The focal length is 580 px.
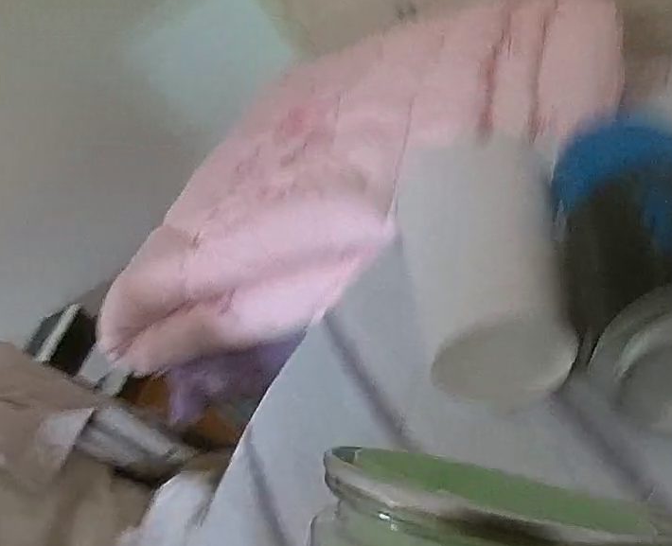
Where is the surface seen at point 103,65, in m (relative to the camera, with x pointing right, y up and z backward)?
(-1.073, 0.984, -2.395)

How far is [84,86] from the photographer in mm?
2327

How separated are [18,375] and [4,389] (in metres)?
0.035

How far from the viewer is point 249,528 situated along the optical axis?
0.784ft

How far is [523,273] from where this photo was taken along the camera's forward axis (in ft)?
0.605

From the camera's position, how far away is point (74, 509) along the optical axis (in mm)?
714

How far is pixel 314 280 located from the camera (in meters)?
0.866

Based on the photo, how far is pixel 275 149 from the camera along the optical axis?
1.132 metres

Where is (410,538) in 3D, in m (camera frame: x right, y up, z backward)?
(0.009, -0.032, -0.066)

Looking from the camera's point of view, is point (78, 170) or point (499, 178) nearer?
point (499, 178)

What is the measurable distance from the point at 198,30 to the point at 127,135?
0.710 meters

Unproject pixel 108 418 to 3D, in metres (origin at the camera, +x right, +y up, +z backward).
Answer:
(-0.334, -0.185, -0.781)

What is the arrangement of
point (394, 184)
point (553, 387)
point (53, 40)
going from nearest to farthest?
point (553, 387)
point (394, 184)
point (53, 40)

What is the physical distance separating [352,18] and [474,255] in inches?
75.86

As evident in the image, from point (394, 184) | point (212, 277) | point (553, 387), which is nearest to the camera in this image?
point (553, 387)

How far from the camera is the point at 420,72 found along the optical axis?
42.22 inches

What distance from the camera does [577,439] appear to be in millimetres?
180

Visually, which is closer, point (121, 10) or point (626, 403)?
point (626, 403)

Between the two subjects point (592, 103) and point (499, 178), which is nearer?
point (499, 178)

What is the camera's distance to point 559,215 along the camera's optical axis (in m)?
0.206

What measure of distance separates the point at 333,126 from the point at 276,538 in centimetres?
92.6

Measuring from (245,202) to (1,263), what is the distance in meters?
1.578

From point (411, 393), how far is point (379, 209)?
55.1 centimetres
